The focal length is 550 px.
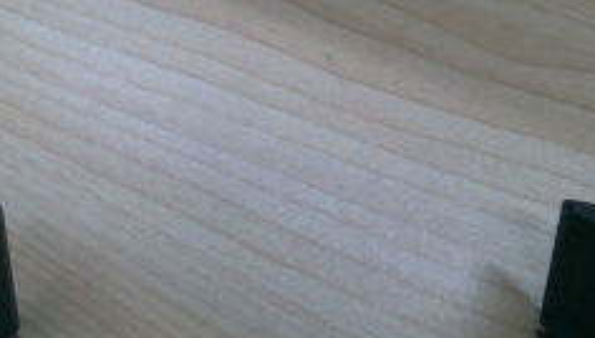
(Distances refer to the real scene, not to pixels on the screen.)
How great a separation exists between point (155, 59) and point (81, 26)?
0.02 metres

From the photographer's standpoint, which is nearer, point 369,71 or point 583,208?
point 583,208

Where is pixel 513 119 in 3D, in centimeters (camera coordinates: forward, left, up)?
(12.1, -4.5, 1.0)

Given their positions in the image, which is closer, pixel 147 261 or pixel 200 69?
pixel 147 261

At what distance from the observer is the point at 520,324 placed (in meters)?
0.10

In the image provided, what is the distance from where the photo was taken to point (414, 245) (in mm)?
105

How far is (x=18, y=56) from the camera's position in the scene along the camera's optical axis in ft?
0.38

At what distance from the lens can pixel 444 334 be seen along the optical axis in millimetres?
98

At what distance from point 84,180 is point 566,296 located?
8.4 centimetres

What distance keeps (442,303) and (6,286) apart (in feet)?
0.24

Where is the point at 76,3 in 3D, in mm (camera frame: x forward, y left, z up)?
(124, 52, 39)

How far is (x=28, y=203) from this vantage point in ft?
0.33

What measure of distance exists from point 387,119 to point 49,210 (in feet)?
0.23

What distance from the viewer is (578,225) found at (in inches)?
3.19

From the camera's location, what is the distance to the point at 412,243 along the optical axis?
0.346 ft

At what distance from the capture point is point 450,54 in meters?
0.13

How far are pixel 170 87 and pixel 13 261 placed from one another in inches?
1.87

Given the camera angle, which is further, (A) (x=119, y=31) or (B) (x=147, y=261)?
(A) (x=119, y=31)

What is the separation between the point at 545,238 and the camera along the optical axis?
0.11m

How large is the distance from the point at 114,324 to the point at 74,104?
0.157 feet

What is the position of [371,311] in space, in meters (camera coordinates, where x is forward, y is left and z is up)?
(0.098, -0.013, -0.025)
